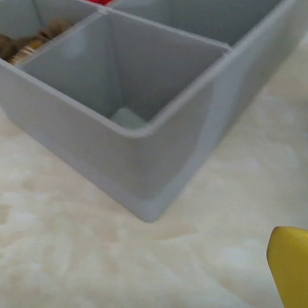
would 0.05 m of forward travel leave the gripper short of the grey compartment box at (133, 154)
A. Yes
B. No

B. No

